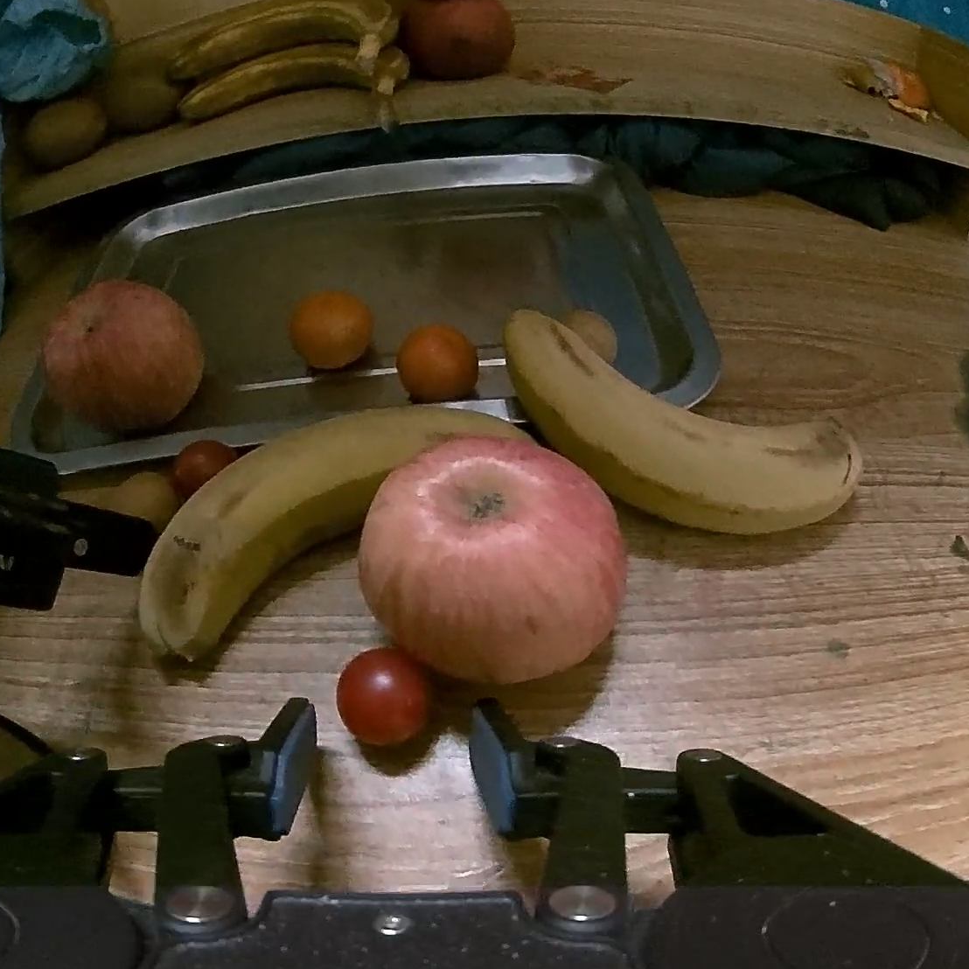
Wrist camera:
[INFO] est. distance the pink-red upright apple located at (x=492, y=560) to the round wooden table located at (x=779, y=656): 0.096 m.
[INFO] the small red cherry tomato measured width: 0.024 m.
[INFO] estimated depth of the round wooden table: 0.162 m.
[INFO] the pink-red upright apple depth value: 0.139 m.
